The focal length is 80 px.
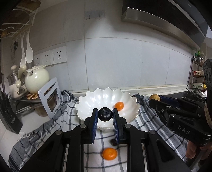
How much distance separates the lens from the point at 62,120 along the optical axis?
1.061ft

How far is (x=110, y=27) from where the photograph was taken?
340 mm

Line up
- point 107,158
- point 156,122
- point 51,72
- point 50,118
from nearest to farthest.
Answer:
1. point 107,158
2. point 156,122
3. point 50,118
4. point 51,72

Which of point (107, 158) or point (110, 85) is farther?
point (110, 85)

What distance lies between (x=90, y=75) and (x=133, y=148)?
0.441 metres

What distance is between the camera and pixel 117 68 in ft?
1.481

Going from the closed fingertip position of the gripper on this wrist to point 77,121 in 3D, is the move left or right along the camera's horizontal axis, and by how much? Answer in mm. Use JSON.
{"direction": "left", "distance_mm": 123}

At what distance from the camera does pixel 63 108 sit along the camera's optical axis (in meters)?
0.386

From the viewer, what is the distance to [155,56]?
42.8 centimetres

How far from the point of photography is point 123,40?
379mm

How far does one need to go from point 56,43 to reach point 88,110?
411 millimetres

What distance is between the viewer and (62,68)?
1.367 feet

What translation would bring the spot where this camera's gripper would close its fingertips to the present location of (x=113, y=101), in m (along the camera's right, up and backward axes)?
(0.046, -0.031, -0.327)

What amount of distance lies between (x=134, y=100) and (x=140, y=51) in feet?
0.948

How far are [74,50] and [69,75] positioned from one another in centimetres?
15.0

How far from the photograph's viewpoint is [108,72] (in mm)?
458

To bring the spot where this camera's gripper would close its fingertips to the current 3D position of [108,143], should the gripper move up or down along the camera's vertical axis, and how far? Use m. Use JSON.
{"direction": "down", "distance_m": 0.155}

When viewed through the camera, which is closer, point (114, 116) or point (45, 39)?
point (114, 116)

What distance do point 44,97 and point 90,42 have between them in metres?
0.349

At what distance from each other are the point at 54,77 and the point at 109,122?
1.362ft

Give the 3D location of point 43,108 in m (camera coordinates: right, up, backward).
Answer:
(-0.311, -0.094, -0.319)

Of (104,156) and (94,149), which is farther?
(94,149)

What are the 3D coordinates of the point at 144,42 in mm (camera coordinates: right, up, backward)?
(240, 286, -386)

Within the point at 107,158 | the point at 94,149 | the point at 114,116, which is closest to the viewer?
the point at 114,116

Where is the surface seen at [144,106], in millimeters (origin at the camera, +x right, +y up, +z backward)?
(213, -92, -397)

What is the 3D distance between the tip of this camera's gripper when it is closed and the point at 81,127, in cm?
6.0

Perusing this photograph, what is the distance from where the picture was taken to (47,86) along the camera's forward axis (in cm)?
31.4
